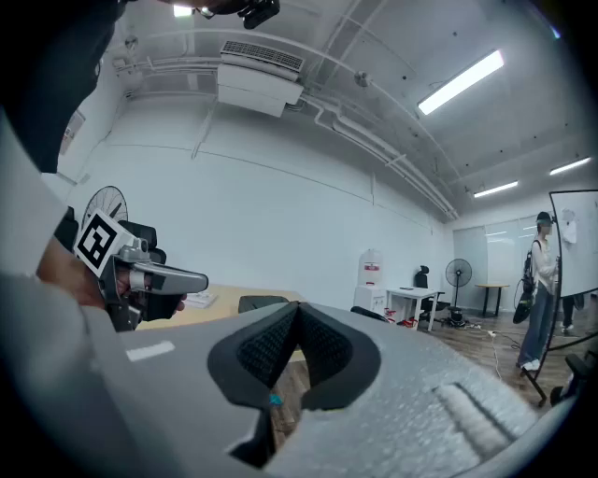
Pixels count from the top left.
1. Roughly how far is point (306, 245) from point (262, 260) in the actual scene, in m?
0.48 m
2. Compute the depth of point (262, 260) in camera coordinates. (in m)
1.32 m
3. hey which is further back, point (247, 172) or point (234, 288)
point (247, 172)
